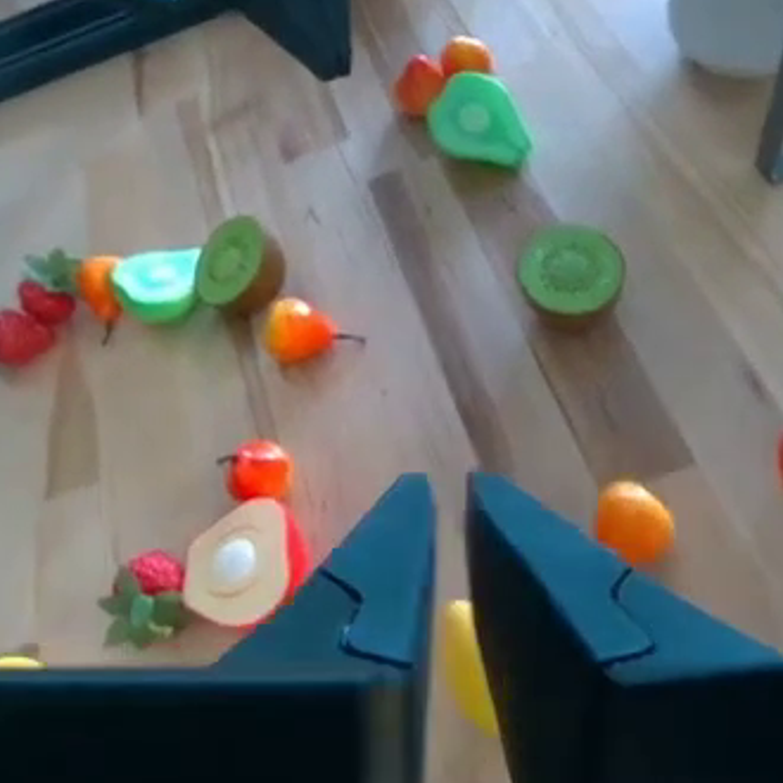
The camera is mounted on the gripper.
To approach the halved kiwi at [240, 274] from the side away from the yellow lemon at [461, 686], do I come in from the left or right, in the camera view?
left
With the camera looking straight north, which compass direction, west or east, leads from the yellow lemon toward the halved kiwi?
west
